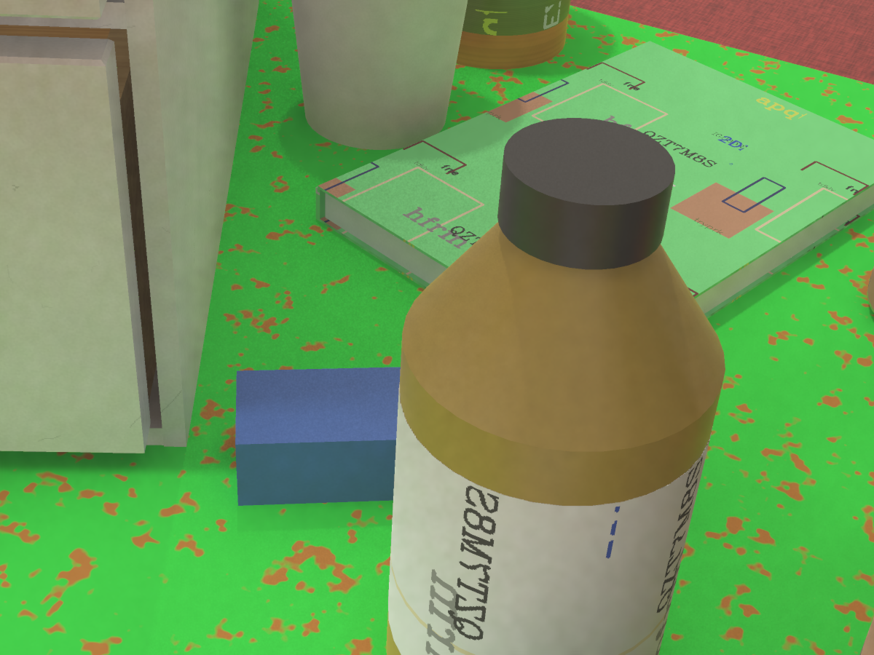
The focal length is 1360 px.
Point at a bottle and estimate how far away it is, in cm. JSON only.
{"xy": [553, 413], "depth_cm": 23.6}
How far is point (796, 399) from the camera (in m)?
0.40
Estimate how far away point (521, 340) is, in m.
0.24
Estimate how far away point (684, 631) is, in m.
0.33
